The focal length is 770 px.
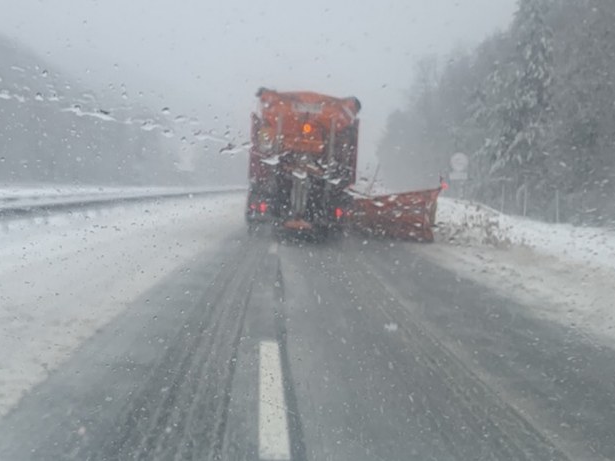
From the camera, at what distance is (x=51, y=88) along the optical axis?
48.0ft

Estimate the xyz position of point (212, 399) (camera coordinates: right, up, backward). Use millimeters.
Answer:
(-661, -1176, -5333)

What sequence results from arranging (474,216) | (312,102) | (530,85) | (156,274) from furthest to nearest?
(530,85), (474,216), (312,102), (156,274)

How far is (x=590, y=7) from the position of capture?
2274 centimetres

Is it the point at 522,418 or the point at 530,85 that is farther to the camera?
the point at 530,85

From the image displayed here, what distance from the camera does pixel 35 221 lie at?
17.0 metres

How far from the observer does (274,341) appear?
7.28 metres

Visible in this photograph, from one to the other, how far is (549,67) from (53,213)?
1892 centimetres

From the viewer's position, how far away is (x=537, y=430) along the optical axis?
4937 mm

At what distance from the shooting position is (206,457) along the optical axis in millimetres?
4225

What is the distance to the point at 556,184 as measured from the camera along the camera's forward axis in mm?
28463

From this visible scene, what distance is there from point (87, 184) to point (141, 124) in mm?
22008

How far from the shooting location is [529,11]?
31.1 m

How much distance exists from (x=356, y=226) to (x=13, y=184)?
1947cm

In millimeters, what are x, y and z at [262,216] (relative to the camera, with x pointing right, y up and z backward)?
(-1105, 343, -18827)

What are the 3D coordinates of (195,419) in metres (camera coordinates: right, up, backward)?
(-0.71, -1.20, -4.87)

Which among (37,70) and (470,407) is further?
(37,70)

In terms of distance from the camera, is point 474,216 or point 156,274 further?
point 474,216

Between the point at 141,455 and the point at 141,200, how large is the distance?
1895 centimetres

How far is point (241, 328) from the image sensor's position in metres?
7.80

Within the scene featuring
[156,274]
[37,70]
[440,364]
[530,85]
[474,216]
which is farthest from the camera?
[530,85]

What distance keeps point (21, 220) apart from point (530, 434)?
12.5 metres

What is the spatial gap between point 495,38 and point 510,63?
19.8ft
